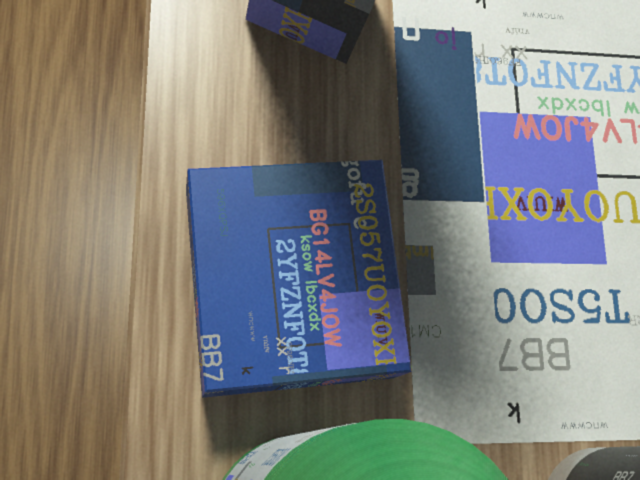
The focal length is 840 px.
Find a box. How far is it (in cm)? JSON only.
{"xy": [294, 276], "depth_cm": 29.5}
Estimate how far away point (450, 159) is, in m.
0.346
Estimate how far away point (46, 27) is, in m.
1.092
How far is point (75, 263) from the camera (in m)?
1.022
